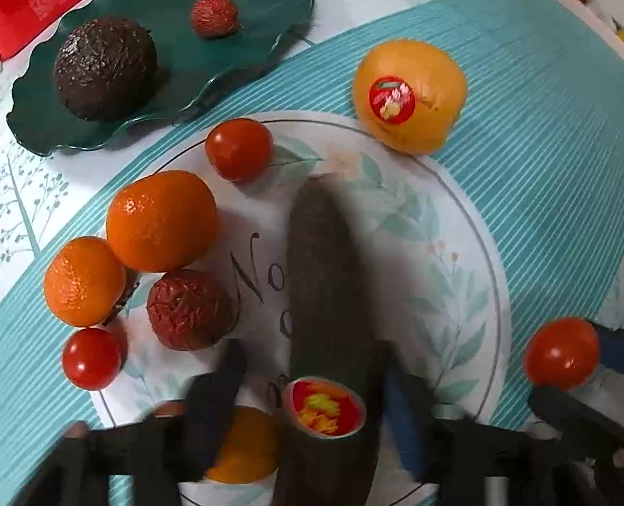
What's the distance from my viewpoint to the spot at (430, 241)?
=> 0.139 m.
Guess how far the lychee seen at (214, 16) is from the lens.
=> 0.149 m.
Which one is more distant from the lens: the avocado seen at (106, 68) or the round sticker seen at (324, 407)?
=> The avocado.
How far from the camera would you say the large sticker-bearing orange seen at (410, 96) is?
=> 0.113 m.
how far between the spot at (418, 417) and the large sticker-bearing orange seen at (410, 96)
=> 0.112 m.
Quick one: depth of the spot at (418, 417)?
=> 0.076 m.
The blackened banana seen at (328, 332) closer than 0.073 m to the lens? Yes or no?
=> No.
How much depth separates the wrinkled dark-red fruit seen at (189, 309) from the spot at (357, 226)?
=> 0.035 m.
